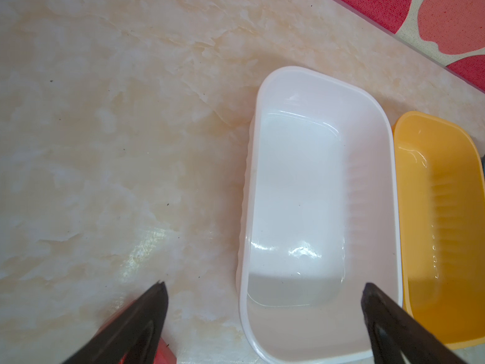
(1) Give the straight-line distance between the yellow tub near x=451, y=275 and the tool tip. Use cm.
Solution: 34.6 cm
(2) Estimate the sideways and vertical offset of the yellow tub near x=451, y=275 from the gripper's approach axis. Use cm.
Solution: right: 27.0 cm, down: 16.6 cm
